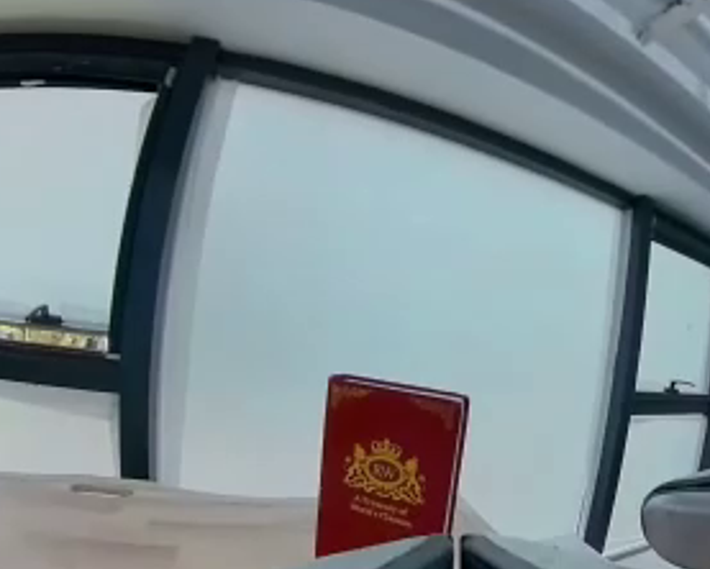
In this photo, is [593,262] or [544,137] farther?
[593,262]

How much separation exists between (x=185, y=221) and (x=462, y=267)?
0.83 meters

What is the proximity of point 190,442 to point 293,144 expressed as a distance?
891 mm

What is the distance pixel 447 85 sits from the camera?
1.05 metres

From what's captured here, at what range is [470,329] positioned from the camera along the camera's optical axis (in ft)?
3.99

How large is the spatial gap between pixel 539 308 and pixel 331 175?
84.1cm

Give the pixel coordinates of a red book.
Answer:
(388,467)

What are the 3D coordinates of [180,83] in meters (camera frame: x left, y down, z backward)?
(0.476, -0.537, -1.002)

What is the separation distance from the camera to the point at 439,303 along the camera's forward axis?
1.20 metres

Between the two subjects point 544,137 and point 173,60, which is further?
point 544,137

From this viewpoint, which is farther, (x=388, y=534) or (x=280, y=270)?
(x=280, y=270)

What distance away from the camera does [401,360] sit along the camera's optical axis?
116.3cm

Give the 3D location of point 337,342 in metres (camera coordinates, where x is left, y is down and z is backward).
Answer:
(0.055, 0.166, -1.130)

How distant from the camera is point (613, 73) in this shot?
100.6 centimetres

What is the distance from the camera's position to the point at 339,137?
1180 millimetres

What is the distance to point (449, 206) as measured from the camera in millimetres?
1238

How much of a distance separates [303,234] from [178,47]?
643 millimetres

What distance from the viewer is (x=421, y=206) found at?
3.996ft
